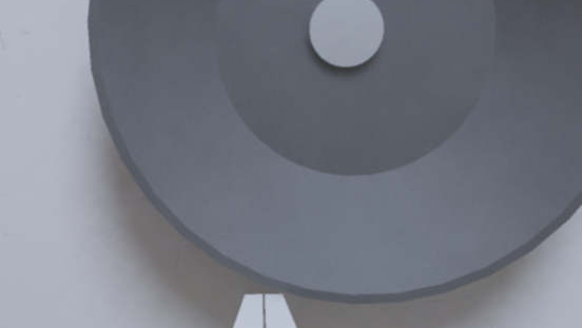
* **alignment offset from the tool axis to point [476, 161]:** 0.07 meters to the right / 0.05 meters up
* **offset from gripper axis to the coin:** 0.03 meters to the right / 0.09 meters up
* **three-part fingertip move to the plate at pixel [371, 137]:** 0.04 meters to the right / 0.06 meters up / 0.02 meters forward
